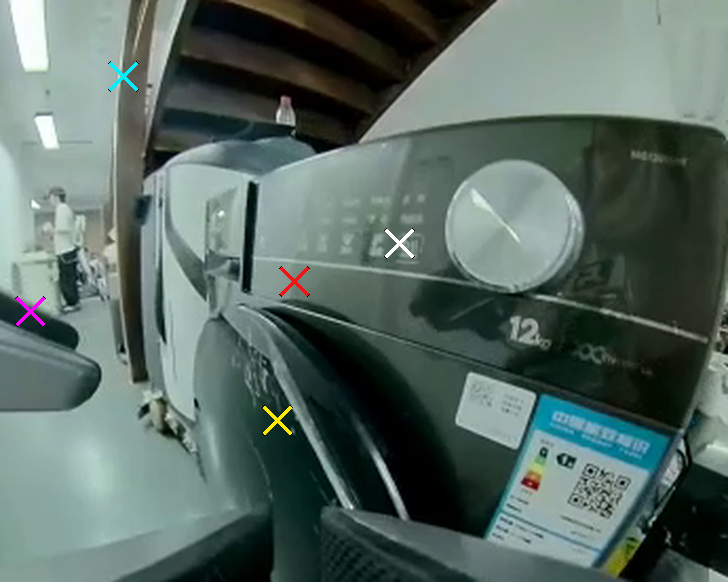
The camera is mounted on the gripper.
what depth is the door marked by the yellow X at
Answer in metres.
about 0.222 m
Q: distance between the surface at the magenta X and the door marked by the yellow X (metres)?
about 0.186 m
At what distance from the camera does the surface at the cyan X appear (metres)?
about 1.356 m
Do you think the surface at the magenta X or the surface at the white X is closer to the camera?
the surface at the magenta X
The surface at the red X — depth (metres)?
about 0.310 m
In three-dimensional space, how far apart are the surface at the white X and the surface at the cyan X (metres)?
about 2.114 m
